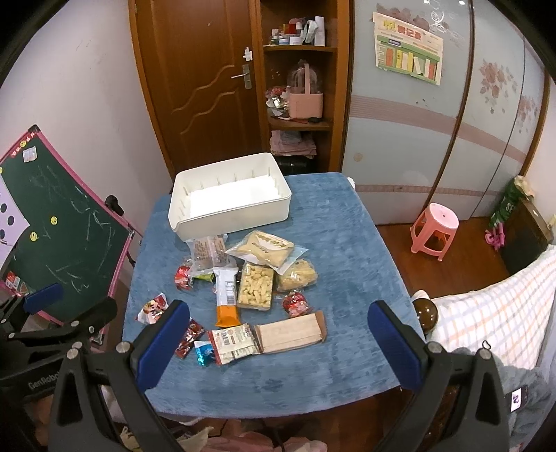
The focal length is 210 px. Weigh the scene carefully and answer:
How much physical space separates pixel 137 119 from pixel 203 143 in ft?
1.961

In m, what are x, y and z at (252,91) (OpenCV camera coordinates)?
(-0.184, -1.043, 1.231)

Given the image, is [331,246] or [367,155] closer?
[331,246]

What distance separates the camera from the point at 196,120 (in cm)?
135.6

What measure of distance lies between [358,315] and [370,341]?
6.2 cm

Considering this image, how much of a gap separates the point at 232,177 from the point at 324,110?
25.87 inches

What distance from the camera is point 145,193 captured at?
1313mm

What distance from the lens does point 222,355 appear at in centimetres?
32.9

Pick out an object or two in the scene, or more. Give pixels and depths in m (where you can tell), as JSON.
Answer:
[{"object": "empty white bin", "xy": [229, 195], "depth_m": 0.648}, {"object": "brown flat pack", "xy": [290, 332], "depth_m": 0.364}, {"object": "pink stool", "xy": [434, 231]}, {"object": "checked cover", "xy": [493, 313]}, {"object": "orange-and-white bar", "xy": [227, 294], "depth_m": 0.404}]

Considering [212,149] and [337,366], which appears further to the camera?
[212,149]

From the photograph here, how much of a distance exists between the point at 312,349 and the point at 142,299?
1.324 feet

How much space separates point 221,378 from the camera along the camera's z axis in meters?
0.323

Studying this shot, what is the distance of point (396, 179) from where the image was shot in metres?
1.129

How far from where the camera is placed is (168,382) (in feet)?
1.009

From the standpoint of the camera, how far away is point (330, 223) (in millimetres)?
554

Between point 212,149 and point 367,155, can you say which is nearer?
point 367,155

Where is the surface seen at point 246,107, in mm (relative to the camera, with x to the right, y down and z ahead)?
(-231, -962, 1328)

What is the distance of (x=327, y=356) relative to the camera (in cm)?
34.5
